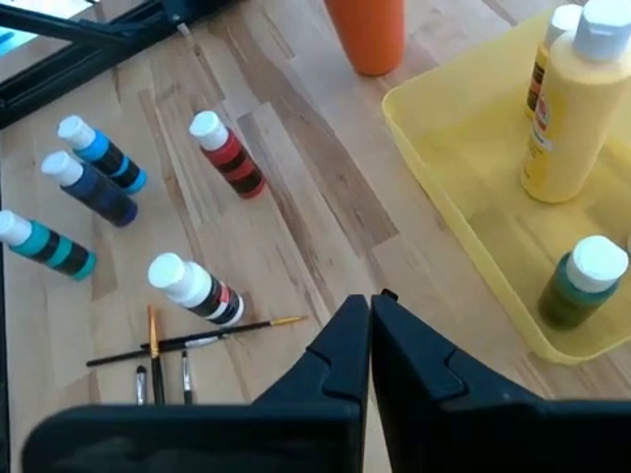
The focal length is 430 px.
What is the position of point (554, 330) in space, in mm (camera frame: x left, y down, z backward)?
(-177, 70, -306)

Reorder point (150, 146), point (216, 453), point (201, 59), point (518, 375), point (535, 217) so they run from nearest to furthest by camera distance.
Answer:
1. point (216, 453)
2. point (518, 375)
3. point (535, 217)
4. point (150, 146)
5. point (201, 59)

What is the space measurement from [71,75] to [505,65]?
57.3cm

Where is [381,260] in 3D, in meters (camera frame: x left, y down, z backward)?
(-0.058, 0.021, -0.371)

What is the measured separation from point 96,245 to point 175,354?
175 mm

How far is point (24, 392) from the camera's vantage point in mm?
419

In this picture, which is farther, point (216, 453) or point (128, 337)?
point (128, 337)

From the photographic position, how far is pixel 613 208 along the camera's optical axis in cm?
33.2

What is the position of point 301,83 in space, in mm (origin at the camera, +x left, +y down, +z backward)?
(15, -178, -498)

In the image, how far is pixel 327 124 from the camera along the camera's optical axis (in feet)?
1.504

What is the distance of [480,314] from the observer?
327 mm

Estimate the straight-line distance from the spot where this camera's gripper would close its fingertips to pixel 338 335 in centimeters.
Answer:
3.2

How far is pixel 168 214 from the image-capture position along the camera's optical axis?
1.531ft

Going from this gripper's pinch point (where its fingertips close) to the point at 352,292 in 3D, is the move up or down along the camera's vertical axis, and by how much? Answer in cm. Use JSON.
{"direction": "down", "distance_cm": 2.9}

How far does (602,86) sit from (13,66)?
81.7 cm

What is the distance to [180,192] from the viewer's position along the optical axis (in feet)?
1.562

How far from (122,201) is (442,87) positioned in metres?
0.343

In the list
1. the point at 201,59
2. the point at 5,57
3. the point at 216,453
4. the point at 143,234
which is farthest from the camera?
the point at 5,57

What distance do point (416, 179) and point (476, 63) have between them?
0.373 ft

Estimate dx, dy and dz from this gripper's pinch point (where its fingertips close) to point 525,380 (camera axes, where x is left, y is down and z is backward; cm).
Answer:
(-13.6, 8.5, -19.0)

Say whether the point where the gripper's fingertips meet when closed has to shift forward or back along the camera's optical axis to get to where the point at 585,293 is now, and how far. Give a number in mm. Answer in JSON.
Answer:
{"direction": "forward", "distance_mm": 128}

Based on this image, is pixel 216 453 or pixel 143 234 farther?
pixel 143 234

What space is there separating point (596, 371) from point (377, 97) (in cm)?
32.2

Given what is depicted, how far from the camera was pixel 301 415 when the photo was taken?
0.034 m

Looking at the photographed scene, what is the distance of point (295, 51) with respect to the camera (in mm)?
526

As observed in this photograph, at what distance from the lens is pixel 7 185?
570 millimetres

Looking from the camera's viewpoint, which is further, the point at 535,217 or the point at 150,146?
the point at 150,146
